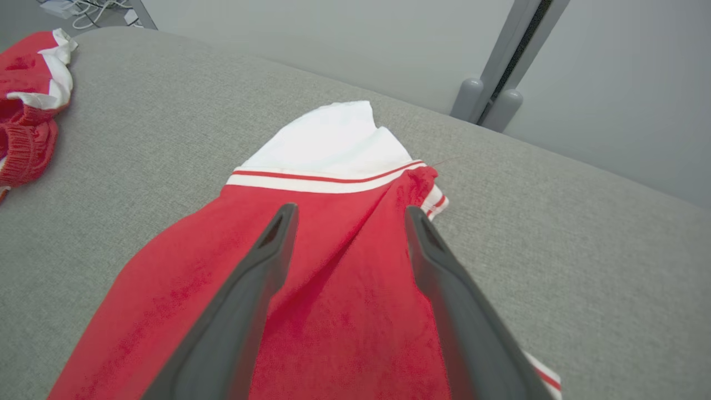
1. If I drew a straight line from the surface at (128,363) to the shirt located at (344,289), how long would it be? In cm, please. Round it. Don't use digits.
thirteen centimetres
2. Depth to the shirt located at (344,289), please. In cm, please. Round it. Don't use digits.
sixteen centimetres
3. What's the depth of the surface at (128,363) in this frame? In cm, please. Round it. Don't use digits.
fifteen centimetres
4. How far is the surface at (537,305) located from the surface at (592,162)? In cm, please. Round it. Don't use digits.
forty-seven centimetres
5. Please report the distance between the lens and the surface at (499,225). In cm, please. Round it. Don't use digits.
twenty-one centimetres
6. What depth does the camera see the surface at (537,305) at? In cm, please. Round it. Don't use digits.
eighteen centimetres
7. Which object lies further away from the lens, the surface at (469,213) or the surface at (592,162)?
the surface at (592,162)
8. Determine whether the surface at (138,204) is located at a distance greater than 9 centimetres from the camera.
yep
